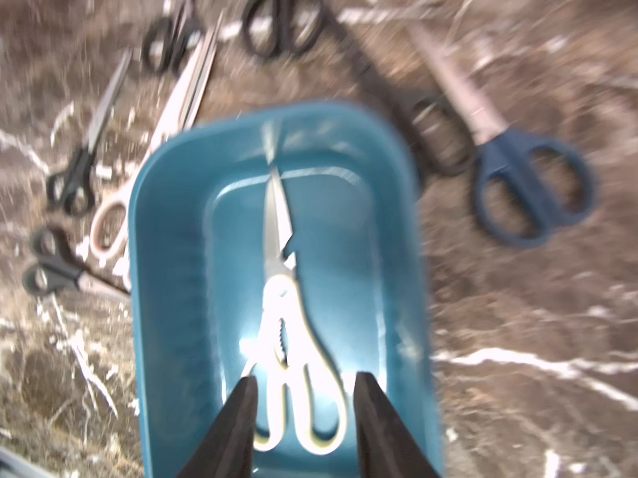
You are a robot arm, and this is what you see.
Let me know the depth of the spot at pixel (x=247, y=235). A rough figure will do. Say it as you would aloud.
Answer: twenty-two centimetres
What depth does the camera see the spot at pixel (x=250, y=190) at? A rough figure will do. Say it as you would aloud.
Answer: twenty-two centimetres
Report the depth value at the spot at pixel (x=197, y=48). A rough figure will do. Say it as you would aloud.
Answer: twenty-one centimetres
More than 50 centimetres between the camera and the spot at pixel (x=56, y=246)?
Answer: no
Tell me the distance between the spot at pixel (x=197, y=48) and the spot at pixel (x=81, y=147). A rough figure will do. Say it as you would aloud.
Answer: fourteen centimetres
